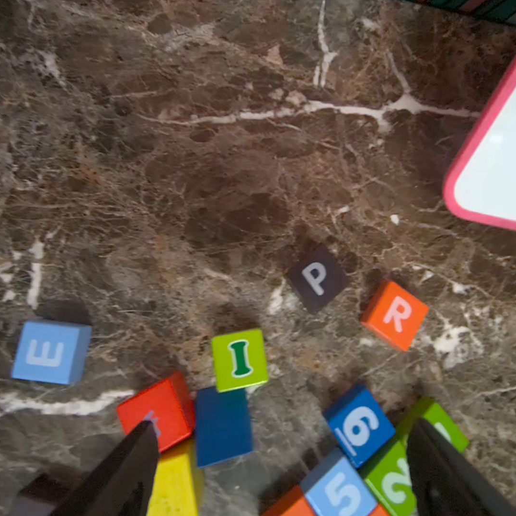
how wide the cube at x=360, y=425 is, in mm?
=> 29 mm.
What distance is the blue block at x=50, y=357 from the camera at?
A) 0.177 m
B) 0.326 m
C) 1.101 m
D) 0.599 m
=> A
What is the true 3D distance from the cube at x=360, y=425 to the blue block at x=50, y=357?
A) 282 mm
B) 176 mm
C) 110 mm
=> B
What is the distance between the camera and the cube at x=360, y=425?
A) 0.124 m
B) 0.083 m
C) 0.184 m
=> C
